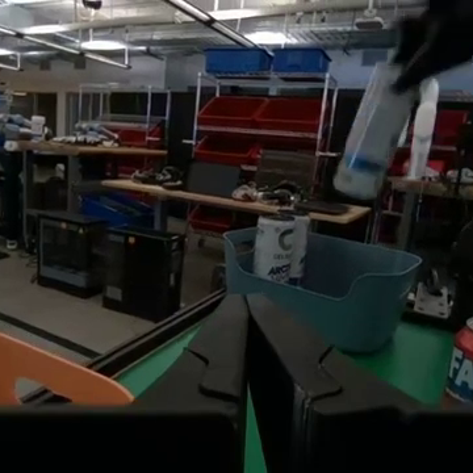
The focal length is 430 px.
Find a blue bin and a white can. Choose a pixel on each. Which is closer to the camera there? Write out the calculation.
Blue bin: at (296, 59), depth ≈ 346.5 cm
White can: at (275, 225), depth ≈ 61.8 cm
Compare the depths: 61.8 < 346.5
Closer to the camera: white can
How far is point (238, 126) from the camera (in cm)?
362.1
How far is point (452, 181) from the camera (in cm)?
238.9
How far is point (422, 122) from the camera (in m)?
2.257
